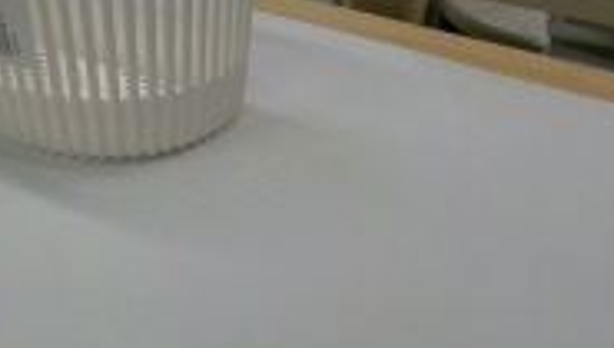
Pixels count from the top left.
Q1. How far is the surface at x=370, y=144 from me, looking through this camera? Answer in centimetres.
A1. ~34.3 centimetres

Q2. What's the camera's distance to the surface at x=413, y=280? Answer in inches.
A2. ~10.3 inches

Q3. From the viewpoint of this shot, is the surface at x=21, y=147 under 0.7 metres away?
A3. Yes

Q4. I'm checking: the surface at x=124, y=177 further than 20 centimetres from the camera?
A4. Yes

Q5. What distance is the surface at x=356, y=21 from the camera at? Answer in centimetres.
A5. ~53.0 centimetres

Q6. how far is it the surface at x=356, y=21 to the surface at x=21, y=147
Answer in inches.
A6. ~11.3 inches

